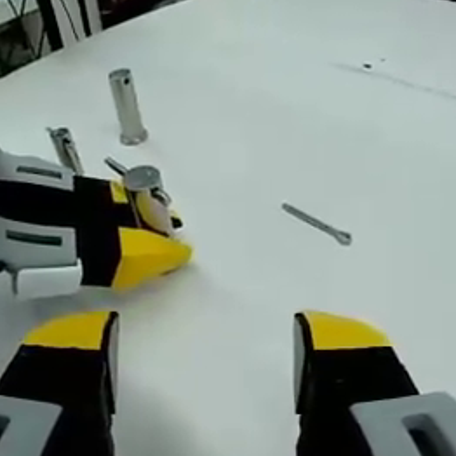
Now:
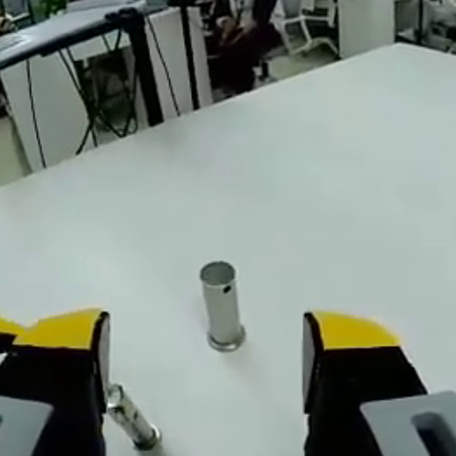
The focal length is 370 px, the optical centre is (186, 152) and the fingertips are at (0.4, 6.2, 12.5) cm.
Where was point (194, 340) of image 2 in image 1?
[109, 141]
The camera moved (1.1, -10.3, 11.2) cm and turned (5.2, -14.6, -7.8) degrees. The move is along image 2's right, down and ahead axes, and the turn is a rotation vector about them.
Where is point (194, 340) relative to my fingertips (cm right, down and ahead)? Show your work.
Same point in image 1: (109, 141)
Lens distortion: too large to triangulate
Depth ≈ 22.2 cm
Right of the camera ≈ 0.5 cm
Down from the camera ≈ 12.4 cm
Offset = (right, down, depth) − fingertips = (0.5, 12.4, 22.2) − (0.4, 6.2, 12.5) = (0.1, 6.2, 9.7) cm
Between the fingers? no
